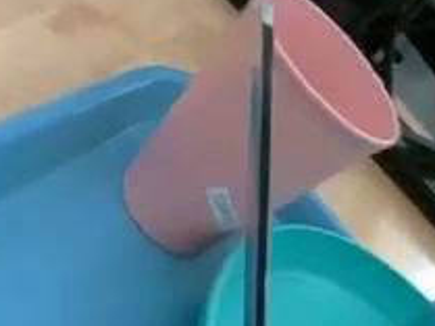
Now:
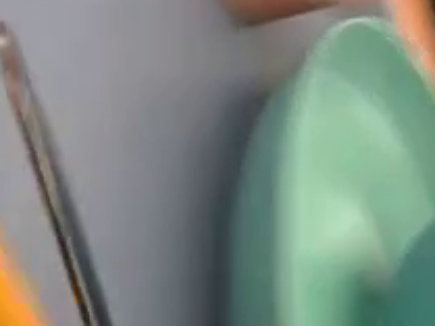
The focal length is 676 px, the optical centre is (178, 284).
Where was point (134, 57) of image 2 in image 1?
[91, 318]
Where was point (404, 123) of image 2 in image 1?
[354, 284]
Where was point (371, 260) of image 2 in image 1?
out of view
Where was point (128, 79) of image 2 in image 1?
out of view
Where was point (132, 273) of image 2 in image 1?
out of view
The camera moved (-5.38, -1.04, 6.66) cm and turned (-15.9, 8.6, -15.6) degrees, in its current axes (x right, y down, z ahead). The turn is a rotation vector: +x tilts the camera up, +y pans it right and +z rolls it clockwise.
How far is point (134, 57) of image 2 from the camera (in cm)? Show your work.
Same point in image 1: (91, 318)
Lens distortion: small
Corrected for the turn = (91, 318) rotated by (15.9, -8.6, 15.6) degrees = (1, 87)
Parallax in x = 1 − 134 = -133 px
Pixels from centre = 1 − 178 = -177 px
Depth = (focal length × move right − pixels from centre × move ahead) ÷ parallax = (676 × (-5.38) − (-177) × 6.66) ÷ (-133) = (-3636.88 − (-1178.82)) ÷ (-133) = -2458.06 ÷ (-133) = 18.5 cm
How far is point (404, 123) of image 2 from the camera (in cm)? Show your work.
Same point in image 1: (354, 284)
Lens distortion: small
Corrected for the turn = (354, 284) rotated by (15.9, -8.6, 15.6) degrees = (272, 131)
Parallax in x = 272 − 404 = -132 px
Pixels from centre = 272 − 178 = 94 px
Depth = (focal length × move right − pixels from centre × move ahead) ÷ parallax = (676 × (-5.38) − 94 × 6.66) ÷ (-132) = (-3636.88 − 626.04) ÷ (-132) = -4262.92 ÷ (-132) = 32.3 cm
